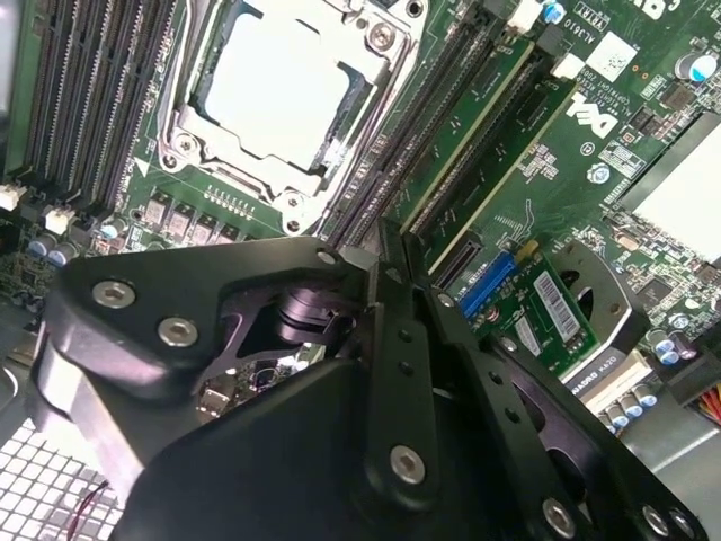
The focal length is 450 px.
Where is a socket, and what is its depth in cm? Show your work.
Location: (276, 95)
Edge pixels: (185, 64), (380, 129)
Apparent span = sqrt((380 - 185)**2 + (129 - 64)**2) = 206 px
Real span ~ 7.3 cm
Depth = focal length * real span / apparent span = 450 * 7.3 / 206 = 15.9 cm
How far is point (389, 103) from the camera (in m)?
0.162
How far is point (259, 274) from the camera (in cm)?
9.7
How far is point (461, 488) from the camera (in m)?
0.072
